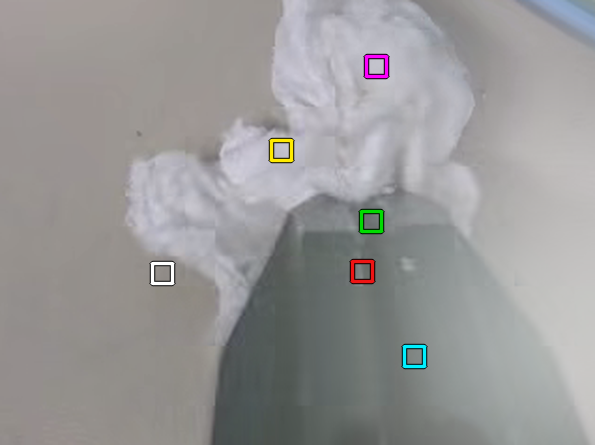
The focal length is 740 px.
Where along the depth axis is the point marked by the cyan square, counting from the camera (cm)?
6.8

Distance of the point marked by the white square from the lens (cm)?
12.5

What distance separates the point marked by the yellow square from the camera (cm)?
10.2

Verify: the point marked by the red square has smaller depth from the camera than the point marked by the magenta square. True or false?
true

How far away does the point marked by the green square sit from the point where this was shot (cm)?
8.7

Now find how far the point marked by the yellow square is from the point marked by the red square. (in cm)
3.1

